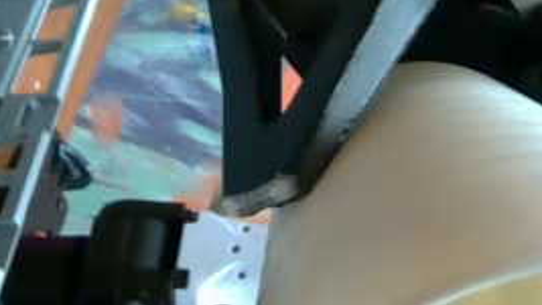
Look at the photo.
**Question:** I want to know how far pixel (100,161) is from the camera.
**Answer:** 116.8 cm.

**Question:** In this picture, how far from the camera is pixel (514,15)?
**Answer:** 15.4 cm.

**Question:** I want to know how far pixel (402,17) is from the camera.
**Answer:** 11.1 cm.

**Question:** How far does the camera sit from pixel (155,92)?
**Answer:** 104.9 cm.

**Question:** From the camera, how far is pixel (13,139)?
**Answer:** 42.3 cm.

